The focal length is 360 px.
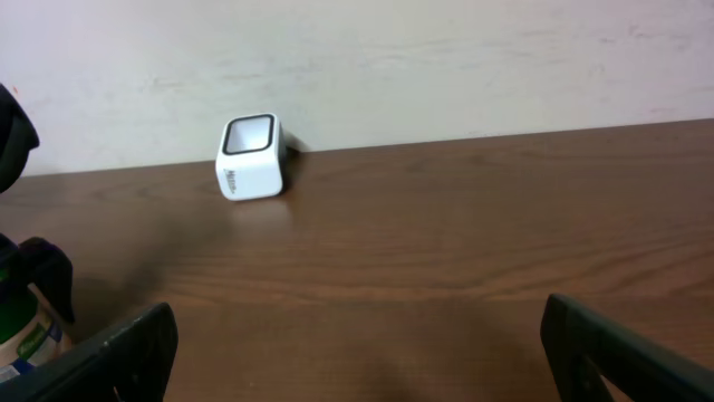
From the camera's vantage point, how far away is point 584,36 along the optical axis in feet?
1.564

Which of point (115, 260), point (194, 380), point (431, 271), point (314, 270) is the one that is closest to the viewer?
point (194, 380)

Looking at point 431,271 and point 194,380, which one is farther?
point 431,271

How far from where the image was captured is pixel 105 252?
44.1 cm

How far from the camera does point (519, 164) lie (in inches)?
18.58

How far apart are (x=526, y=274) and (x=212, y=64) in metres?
0.527

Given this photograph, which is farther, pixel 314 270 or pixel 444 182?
pixel 444 182

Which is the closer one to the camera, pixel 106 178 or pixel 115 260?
pixel 115 260

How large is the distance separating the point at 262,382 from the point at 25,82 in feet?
2.317

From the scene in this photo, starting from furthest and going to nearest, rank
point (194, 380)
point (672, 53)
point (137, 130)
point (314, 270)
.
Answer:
1. point (137, 130)
2. point (672, 53)
3. point (314, 270)
4. point (194, 380)

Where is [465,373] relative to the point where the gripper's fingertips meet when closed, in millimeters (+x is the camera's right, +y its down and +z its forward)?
(77, 85, 152)

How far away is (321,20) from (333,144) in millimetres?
187

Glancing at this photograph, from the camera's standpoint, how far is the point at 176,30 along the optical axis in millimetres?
546

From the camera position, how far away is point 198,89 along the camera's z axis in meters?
0.589

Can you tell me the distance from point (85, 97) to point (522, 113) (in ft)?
2.382

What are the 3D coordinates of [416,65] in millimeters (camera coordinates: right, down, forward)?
(91, -194, 523)

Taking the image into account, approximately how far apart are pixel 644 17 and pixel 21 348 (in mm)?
726

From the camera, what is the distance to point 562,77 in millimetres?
505

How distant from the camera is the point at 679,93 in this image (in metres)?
0.497

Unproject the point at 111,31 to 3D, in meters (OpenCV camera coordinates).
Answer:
(-0.380, -0.262, 0.561)

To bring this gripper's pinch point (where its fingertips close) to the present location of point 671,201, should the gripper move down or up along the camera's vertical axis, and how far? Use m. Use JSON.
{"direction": "up", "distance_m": 0.033}

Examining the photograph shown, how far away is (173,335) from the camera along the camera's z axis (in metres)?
0.093

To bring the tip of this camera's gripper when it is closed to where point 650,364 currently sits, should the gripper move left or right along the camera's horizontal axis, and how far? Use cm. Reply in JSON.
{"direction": "right", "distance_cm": 5.1}

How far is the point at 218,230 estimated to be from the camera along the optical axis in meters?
0.445

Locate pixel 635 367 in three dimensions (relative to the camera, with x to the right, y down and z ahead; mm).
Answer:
(51, 30, 65)

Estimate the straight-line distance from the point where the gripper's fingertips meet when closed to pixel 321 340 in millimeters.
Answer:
210

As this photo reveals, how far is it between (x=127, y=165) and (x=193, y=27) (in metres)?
0.306
